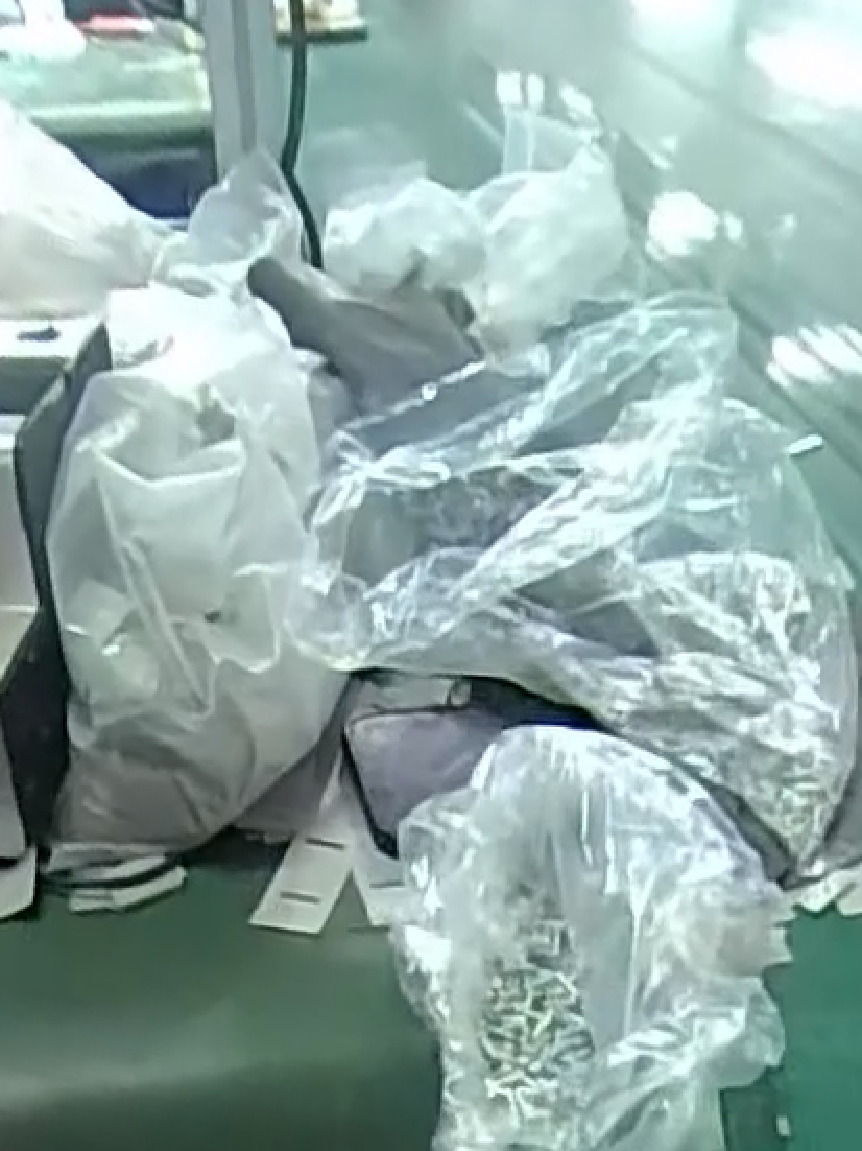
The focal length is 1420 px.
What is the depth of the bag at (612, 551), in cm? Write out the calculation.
Edges: (723, 309), (726, 804)
Physical size ≈ 19.9 cm
Size in pixels = √((726 - 723)² + (804 - 309)²) = 495 px
Distance from the camera = focal length × physical size / size in pixels = 1420 × 19.9 / 495 = 57.1 cm
